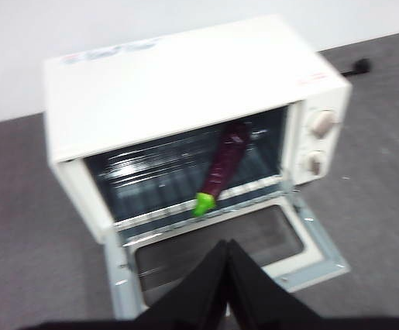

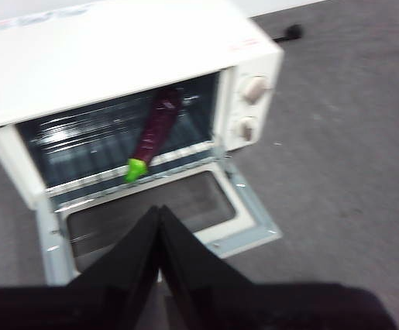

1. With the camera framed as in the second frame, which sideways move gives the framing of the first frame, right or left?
left
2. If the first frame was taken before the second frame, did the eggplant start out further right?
yes
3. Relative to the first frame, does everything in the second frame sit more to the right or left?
left
